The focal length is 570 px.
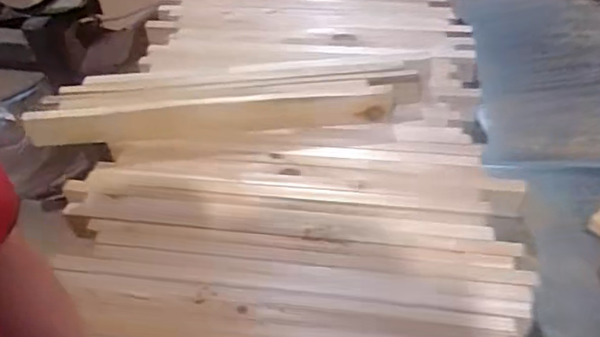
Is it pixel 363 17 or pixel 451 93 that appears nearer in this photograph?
pixel 451 93

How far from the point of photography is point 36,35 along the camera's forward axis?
1.239 m

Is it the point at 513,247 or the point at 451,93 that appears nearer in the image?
the point at 513,247

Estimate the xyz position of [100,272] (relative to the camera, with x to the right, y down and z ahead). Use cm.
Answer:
(-23.0, 12.1, 65.4)

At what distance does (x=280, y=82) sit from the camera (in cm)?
79.2

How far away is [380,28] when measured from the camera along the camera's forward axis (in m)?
0.965

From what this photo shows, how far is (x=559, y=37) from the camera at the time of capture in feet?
3.283

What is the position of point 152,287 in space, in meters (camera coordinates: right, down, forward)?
(-0.166, 0.133, 0.638)

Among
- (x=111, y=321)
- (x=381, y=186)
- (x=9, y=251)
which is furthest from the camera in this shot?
(x=381, y=186)

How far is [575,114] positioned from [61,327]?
77.2cm

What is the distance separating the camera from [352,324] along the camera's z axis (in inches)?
23.27

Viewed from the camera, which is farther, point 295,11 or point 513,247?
point 295,11

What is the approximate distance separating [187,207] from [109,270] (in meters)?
0.118

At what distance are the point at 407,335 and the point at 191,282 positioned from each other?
0.796 ft

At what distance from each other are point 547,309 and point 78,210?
57.6 centimetres

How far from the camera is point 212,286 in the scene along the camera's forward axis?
63.2 centimetres

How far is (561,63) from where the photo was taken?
0.962 m

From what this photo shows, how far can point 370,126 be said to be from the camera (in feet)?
2.580

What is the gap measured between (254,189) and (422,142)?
23.4 cm

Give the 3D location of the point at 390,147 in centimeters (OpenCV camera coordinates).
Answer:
(12.1, -2.8, 75.6)

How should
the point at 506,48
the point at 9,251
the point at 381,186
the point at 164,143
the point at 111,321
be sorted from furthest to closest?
the point at 506,48 → the point at 164,143 → the point at 381,186 → the point at 111,321 → the point at 9,251

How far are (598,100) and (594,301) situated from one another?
37.7cm

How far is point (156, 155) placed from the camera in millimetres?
778
